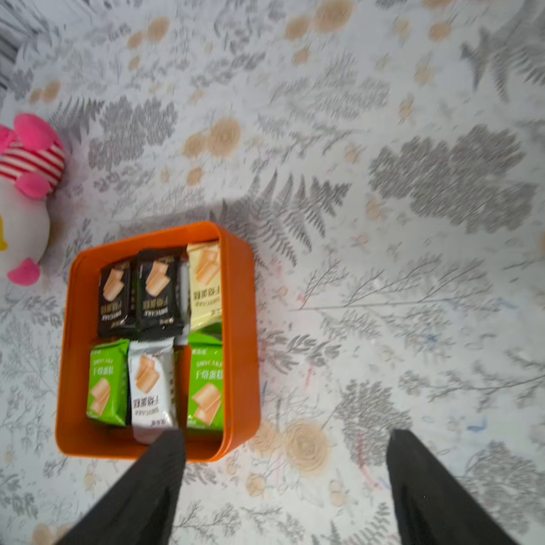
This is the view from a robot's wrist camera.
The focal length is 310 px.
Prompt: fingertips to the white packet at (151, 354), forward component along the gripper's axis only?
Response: 165 millimetres.

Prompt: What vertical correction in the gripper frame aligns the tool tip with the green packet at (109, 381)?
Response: Down by 138 millimetres.

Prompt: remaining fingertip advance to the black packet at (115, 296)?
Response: 215 millimetres.

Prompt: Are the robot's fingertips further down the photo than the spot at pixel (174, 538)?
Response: No.

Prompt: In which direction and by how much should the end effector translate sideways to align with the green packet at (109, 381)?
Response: Left by 176 millimetres.

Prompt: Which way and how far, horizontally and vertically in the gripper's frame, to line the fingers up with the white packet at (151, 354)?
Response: Left by 130 millimetres; down by 108 millimetres.

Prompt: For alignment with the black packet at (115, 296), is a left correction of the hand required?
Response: Yes.

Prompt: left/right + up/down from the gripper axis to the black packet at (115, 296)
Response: Left by 182 millimetres; down by 77 millimetres.

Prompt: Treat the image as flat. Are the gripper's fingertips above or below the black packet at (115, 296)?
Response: Below.

